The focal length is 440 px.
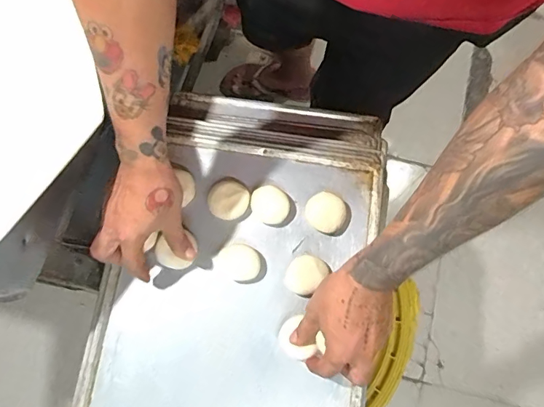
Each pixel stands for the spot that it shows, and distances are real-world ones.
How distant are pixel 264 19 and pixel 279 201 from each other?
0.353 m

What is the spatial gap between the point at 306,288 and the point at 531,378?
93.0cm

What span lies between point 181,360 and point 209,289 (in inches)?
3.46

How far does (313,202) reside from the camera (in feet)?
1.861

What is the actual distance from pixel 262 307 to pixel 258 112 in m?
0.305

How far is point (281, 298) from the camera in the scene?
552 mm

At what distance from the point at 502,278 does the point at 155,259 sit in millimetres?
1019

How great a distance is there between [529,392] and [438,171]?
1.043m

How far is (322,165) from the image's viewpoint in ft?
1.952

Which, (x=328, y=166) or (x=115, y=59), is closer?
(x=115, y=59)

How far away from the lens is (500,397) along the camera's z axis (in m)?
1.128

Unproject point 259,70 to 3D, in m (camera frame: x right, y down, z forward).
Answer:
(-0.036, -0.386, 1.290)

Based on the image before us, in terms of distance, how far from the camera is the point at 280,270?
56.2 cm

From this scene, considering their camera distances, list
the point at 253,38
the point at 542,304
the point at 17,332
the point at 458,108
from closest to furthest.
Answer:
1. the point at 253,38
2. the point at 17,332
3. the point at 542,304
4. the point at 458,108

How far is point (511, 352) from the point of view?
1159 millimetres

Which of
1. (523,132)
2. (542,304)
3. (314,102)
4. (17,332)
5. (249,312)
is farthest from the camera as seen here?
(542,304)

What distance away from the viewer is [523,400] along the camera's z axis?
112.3cm

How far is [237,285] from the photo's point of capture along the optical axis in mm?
549

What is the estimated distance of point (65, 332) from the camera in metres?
1.113

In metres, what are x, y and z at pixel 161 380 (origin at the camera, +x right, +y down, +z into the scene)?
(-0.130, 0.208, 0.522)

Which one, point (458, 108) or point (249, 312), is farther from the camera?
point (458, 108)

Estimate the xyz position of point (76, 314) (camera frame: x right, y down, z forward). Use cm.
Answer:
(-50.2, 28.4, 113.5)

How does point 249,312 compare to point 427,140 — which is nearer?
point 249,312
